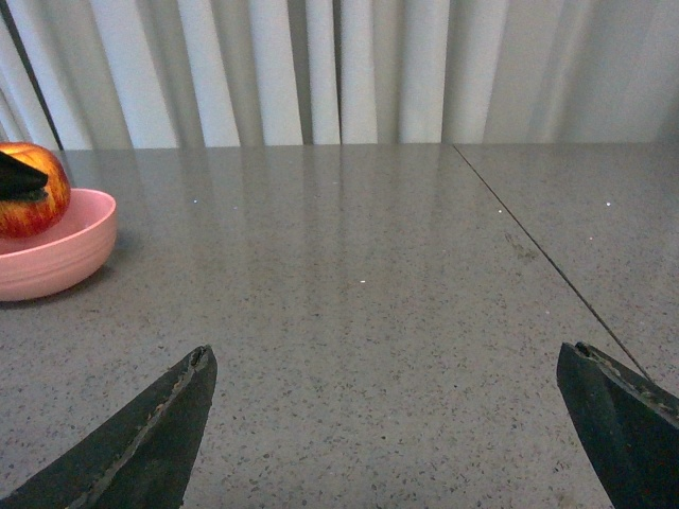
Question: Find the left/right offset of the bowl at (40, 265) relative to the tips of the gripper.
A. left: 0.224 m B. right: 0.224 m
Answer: A

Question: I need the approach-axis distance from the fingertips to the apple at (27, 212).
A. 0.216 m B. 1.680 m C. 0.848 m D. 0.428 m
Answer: A

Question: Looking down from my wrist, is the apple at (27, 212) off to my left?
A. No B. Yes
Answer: B

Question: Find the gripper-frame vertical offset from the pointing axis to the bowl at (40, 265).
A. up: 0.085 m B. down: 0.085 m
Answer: B

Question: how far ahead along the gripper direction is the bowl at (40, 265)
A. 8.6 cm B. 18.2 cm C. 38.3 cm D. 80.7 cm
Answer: B

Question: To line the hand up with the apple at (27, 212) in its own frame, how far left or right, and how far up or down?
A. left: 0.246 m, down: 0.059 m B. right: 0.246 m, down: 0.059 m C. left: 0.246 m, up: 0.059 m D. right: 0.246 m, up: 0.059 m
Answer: A

